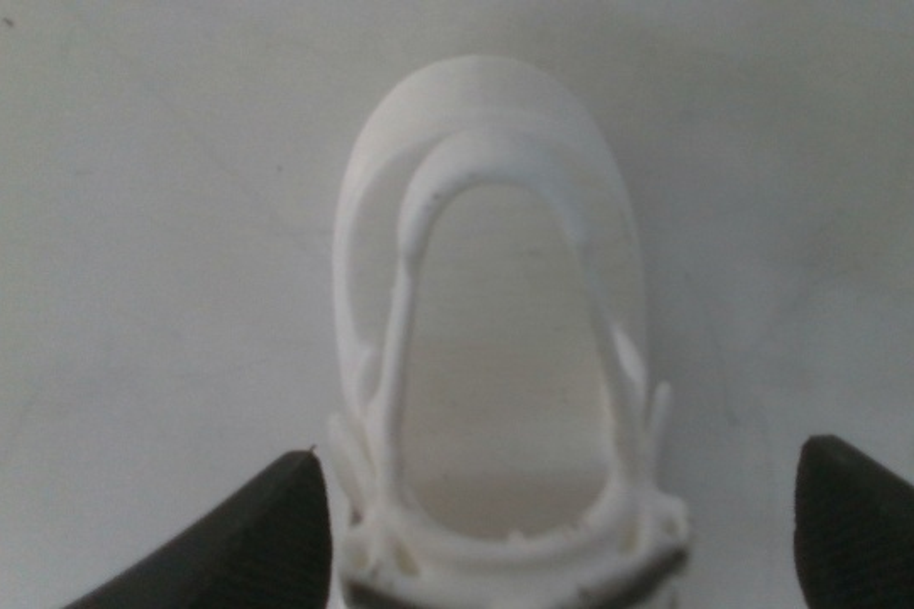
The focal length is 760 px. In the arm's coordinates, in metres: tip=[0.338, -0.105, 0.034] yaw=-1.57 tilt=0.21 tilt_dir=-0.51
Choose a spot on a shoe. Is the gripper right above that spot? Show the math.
Shoe: pixel (495, 340)
Spot straight below the gripper: (558, 459)
Offset right in the image ≈ -0.009 m
Offset up in the image ≈ 0.021 m
Image right, in the arm's axes = (cos(yaw), sin(yaw)) = (cos(-1.57), sin(-1.57)) = (0.001, -1.000)
Image up, in the arm's axes = (-sin(yaw), cos(yaw)) = (1.000, 0.001)
Move = offset right × image right + offset up × image up = -0.009 × (0.001, -1.000) + 0.021 × (1.000, 0.001) = (0.021, 0.009) m
Goal = tip + move = (0.338, -0.105) + (0.021, 0.009) = (0.359, -0.096) m
Length of the move = √(0.021² + 0.009²) = 0.023 m
Lined up (within 0.02 m)? 0.023 ≥ 0.02, so no
